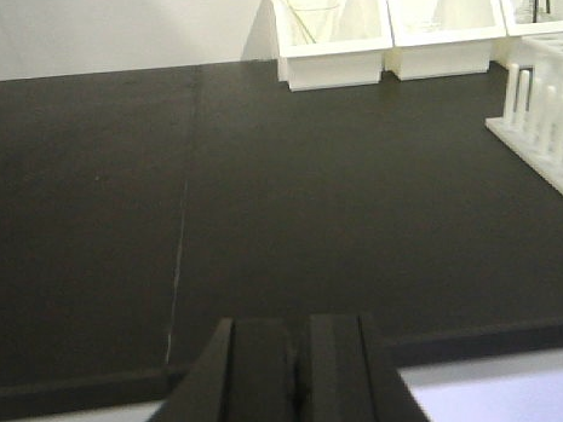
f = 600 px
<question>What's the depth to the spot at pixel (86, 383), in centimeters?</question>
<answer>Roughly 35.5 cm from the viewpoint.</answer>
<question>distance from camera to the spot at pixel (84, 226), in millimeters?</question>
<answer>The depth is 527 mm.</answer>
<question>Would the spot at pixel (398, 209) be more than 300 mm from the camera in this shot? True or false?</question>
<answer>true</answer>
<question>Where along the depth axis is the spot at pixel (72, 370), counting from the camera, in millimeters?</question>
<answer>Roughly 366 mm from the viewpoint.</answer>
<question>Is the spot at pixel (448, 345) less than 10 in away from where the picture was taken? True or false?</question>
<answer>false</answer>
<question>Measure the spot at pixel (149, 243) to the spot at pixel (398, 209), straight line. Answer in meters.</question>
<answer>approx 0.213 m</answer>
